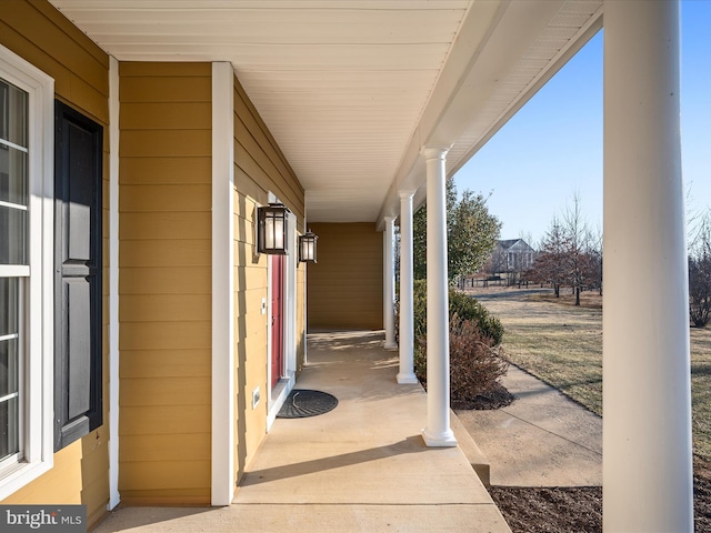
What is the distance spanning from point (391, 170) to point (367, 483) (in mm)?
3531

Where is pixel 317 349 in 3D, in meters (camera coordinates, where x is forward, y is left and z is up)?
(7.28, 0.67, -1.44)

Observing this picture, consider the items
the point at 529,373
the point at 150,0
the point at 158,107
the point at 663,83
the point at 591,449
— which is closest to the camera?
the point at 663,83

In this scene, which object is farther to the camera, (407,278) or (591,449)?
(407,278)

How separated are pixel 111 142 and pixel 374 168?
10.1 feet

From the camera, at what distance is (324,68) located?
246cm

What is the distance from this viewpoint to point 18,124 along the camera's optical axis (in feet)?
5.50

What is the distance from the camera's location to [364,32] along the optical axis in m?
2.10

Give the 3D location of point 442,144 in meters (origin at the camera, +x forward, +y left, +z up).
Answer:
(3.14, -0.65, 0.91)

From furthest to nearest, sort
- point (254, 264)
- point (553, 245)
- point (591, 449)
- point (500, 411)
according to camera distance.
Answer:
point (553, 245)
point (500, 411)
point (591, 449)
point (254, 264)

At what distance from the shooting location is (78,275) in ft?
6.65

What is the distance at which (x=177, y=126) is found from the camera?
7.79 feet

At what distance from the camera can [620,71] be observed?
3.49ft

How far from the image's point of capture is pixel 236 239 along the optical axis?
8.23 ft

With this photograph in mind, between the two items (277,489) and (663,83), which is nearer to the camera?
(663,83)

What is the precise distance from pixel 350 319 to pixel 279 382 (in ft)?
18.4

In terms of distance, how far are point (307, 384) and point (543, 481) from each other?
8.90 feet

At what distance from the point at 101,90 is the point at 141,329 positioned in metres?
1.31

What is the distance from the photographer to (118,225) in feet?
7.68

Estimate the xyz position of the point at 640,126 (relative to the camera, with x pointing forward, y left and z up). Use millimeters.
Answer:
(1018, -692, 341)

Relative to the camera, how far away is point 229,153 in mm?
2367

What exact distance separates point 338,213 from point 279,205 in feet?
17.8
